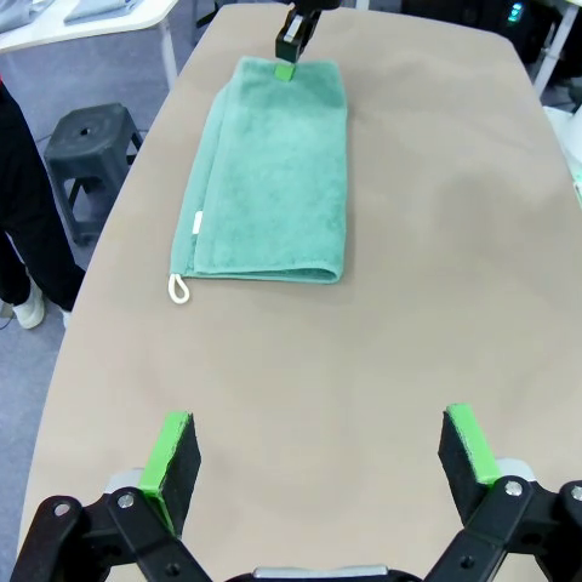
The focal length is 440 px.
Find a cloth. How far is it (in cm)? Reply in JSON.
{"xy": [264, 203], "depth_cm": 48.5}
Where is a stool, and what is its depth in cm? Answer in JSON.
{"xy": [86, 152], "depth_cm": 115.7}
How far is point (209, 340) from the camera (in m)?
0.40
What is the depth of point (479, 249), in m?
0.47
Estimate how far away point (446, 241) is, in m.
0.47
